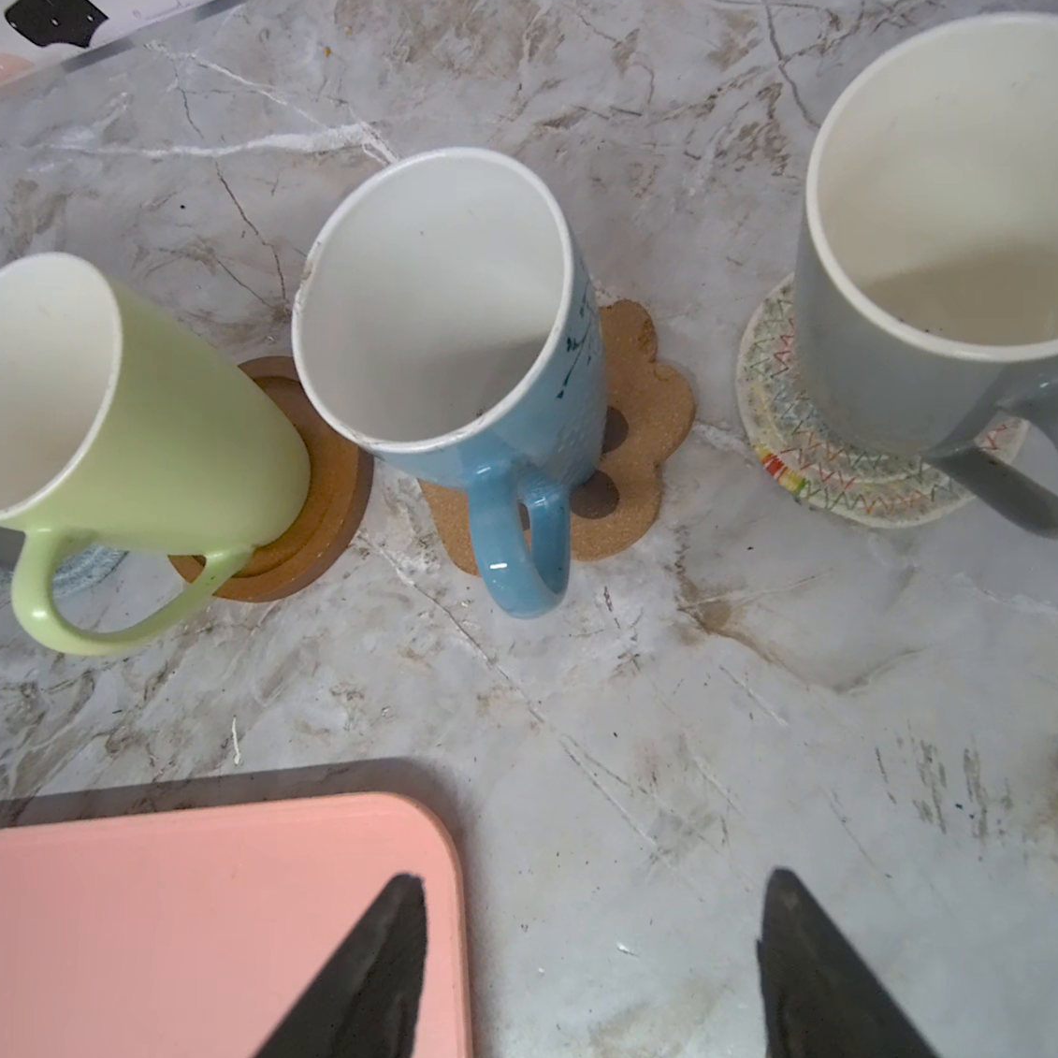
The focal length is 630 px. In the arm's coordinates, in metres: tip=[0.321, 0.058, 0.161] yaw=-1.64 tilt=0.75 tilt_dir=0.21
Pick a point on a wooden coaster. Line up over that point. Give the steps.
Wooden coaster: pixel (615, 502)
Going straight down, the gripper lands at: (683, 791)
Error right in the picture ≈ -0.022 m
Error up in the picture ≈ 0.104 m
Picture right, in the arm's axes = (cos(yaw), sin(yaw)) = (cos(-1.64), sin(-1.64)) = (-0.069, -0.998)
Picture up, in the arm's axes = (-sin(yaw), cos(yaw)) = (0.998, -0.069)
Move = error right * picture right + error up * picture up = -0.022 * (-0.069, -0.998) + 0.104 * (0.998, -0.069) = (0.105, 0.015) m
New position = tip + move = (0.321, 0.058) + (0.105, 0.015) = (0.426, 0.073) m
Distance to move = sqrt(0.105^2 + 0.015^2) = 0.106 m
Lined up before the move (within 0.02 m)? 0.106 >= 0.02, so no
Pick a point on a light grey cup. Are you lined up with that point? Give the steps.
Light grey cup: pixel (1008, 171)
Going straight down, the gripper lands at: (683, 791)
Error right in the picture ≈ 0.104 m
Error up in the picture ≈ 0.162 m
Picture right, in the arm's axes = (cos(yaw), sin(yaw)) = (cos(-1.64), sin(-1.64)) = (-0.069, -0.998)
Picture up, in the arm's axes = (-sin(yaw), cos(yaw)) = (0.998, -0.069)
Move = error right * picture right + error up * picture up = 0.104 * (-0.069, -0.998) + 0.162 * (0.998, -0.069) = (0.155, -0.115) m
New position = tip + move = (0.321, 0.058) + (0.155, -0.115) = (0.476, -0.057) m
Distance to move = sqrt(0.155^2 + (-0.115)^2) = 0.193 m
Lined up (within 0.02 m)? 0.193 >= 0.02, so no
